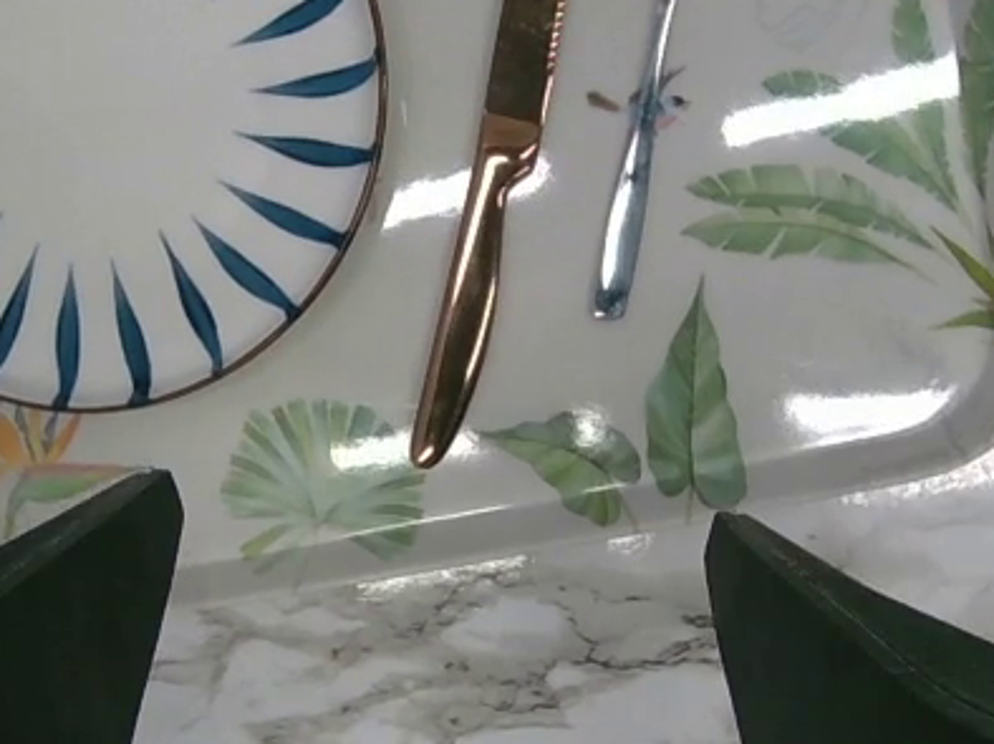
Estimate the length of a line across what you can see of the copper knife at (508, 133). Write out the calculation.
Real span ≈ 1.9 cm
Edge pixels: (481, 128), (541, 140)
Span in the image = √((541 − 481)² + (140 − 128)²) = 61 px
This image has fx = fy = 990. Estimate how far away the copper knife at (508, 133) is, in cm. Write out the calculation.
Depth = focal length × real span / span in the image = 990 × 1.9 / 61 = 30.8 cm
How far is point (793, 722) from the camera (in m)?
0.109
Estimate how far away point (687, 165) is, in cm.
31.7
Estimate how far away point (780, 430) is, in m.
0.329
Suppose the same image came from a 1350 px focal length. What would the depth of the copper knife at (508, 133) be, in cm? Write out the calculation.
Depth = focal length × real span / span in the image = 1350 × 1.9 / 61 = 42.0 cm
